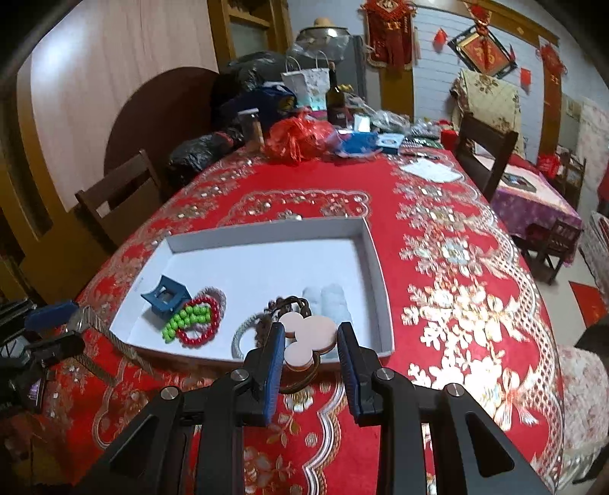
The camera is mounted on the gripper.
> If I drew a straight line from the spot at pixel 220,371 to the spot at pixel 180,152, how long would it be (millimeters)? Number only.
927
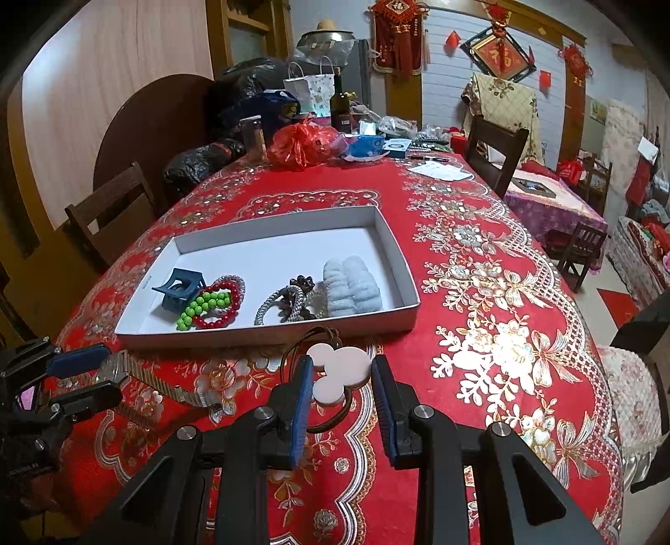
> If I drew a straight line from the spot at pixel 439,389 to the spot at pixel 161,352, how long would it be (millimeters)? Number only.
286
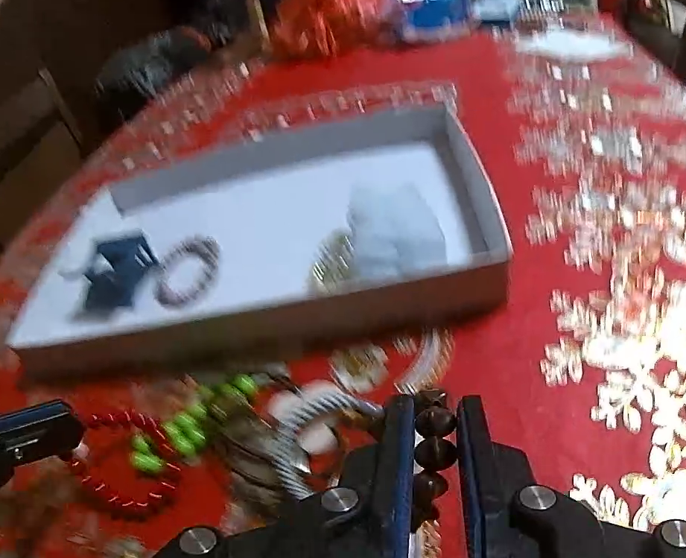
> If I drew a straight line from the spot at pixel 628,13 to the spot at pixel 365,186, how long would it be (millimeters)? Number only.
843
